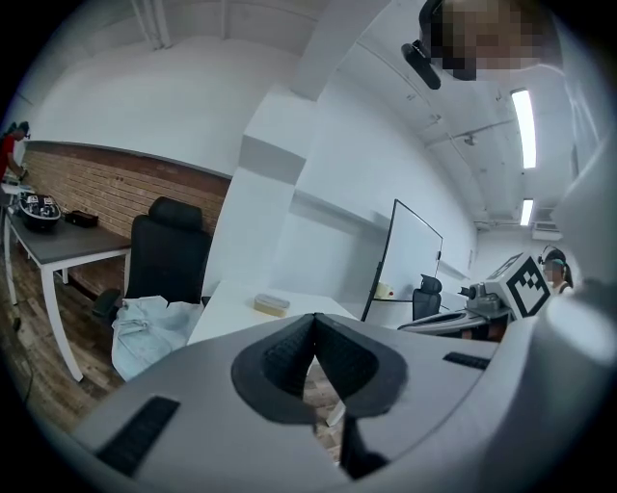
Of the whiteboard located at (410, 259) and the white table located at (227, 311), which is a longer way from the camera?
whiteboard
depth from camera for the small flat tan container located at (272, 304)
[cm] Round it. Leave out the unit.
60
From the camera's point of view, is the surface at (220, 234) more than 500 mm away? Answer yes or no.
yes
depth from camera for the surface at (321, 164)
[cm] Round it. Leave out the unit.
104
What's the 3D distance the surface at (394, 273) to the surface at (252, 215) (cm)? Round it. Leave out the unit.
125
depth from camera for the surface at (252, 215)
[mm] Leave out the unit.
858
